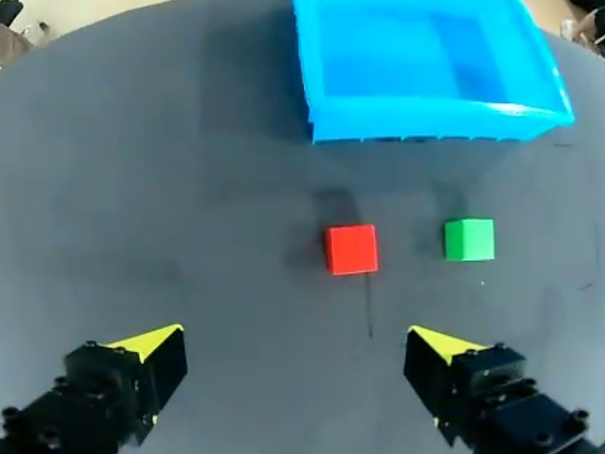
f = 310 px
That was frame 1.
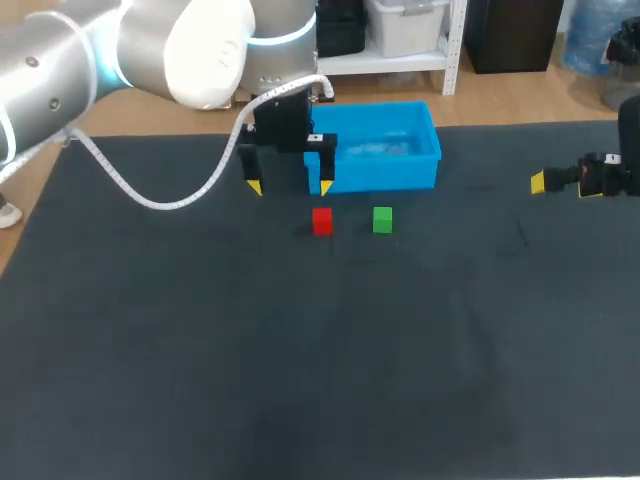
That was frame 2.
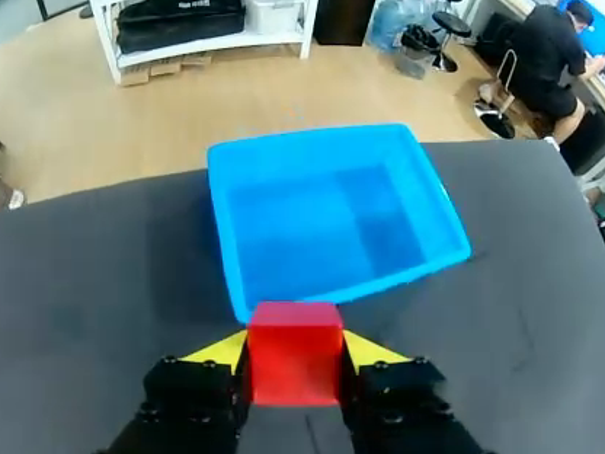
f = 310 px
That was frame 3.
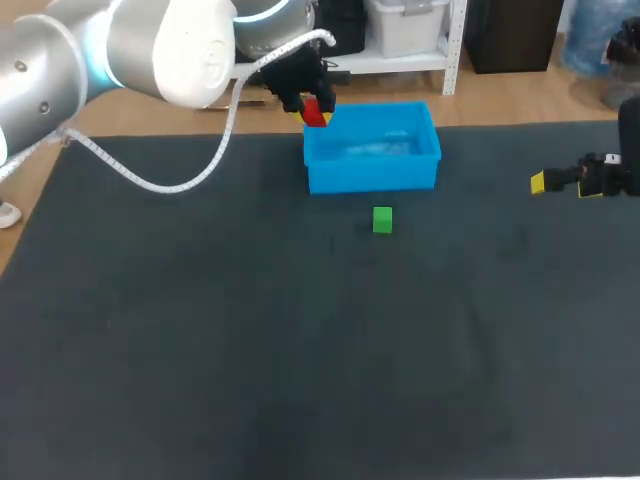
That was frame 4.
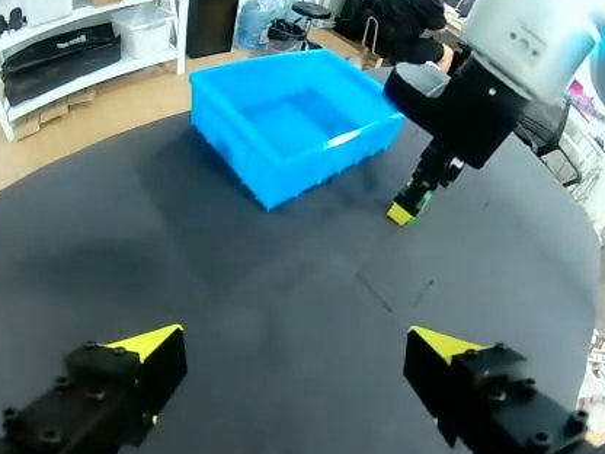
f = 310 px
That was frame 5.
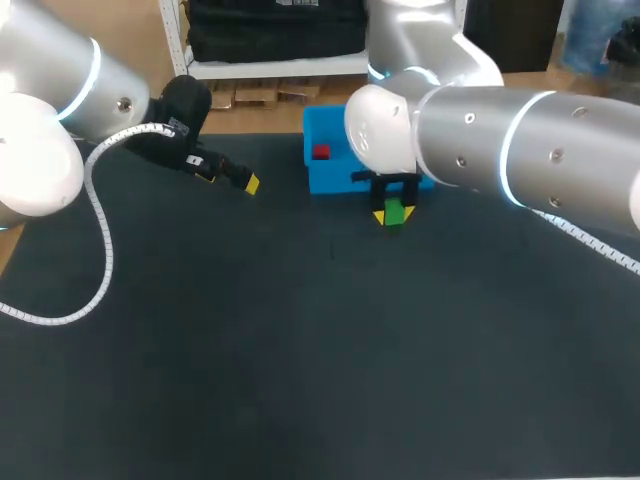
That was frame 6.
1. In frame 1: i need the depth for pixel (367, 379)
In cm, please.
21 centimetres
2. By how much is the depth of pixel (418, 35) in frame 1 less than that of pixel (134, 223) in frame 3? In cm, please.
7 centimetres
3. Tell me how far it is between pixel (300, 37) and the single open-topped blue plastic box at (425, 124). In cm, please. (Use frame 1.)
10 centimetres
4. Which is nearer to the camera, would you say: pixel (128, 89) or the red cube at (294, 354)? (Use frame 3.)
the red cube at (294, 354)
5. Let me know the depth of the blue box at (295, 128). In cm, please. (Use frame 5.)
38 centimetres
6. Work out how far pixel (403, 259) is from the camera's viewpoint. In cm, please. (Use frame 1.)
22 centimetres
